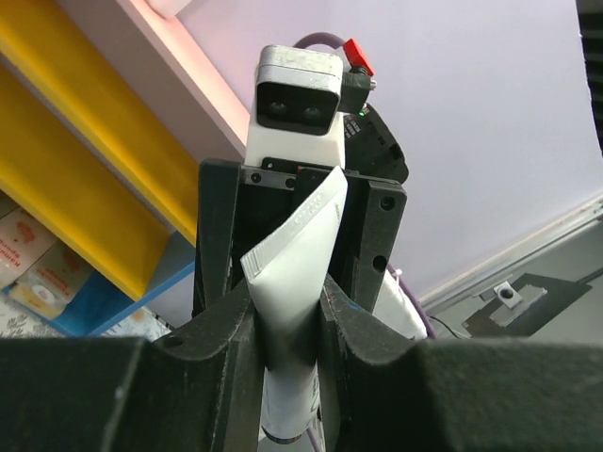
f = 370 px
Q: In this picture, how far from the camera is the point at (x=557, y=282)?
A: about 0.741 m
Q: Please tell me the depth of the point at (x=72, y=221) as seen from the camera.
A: about 0.505 m
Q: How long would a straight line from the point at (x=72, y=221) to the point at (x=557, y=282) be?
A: about 0.881 m
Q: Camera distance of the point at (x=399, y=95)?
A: about 0.633 m
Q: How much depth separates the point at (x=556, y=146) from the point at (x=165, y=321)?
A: about 0.132 m
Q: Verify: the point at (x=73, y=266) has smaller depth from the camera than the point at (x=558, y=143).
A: yes
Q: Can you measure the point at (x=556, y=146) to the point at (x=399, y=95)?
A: about 0.332 m
